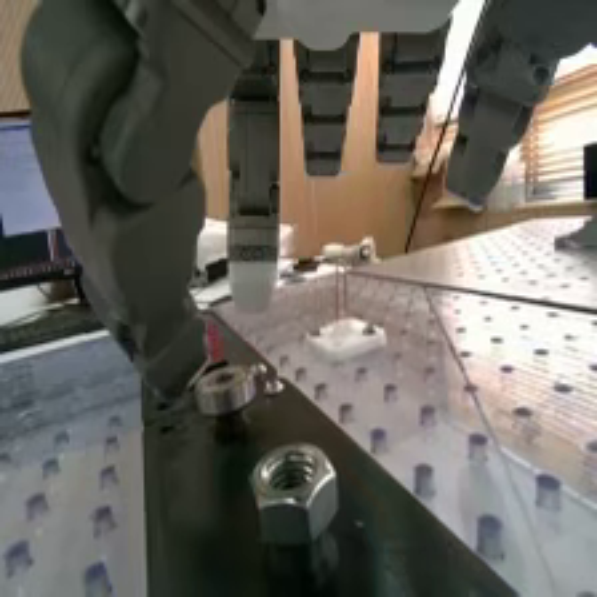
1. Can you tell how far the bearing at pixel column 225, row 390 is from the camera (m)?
Close to 0.137 meters.
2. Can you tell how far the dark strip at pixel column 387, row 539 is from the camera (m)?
Close to 0.089 meters.
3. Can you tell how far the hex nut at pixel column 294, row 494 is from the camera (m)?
Close to 0.078 meters.
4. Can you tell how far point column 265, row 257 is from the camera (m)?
Close to 0.140 meters.
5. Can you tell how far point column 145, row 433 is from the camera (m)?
Close to 0.159 meters.
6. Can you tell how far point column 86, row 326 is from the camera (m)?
Close to 0.755 meters.
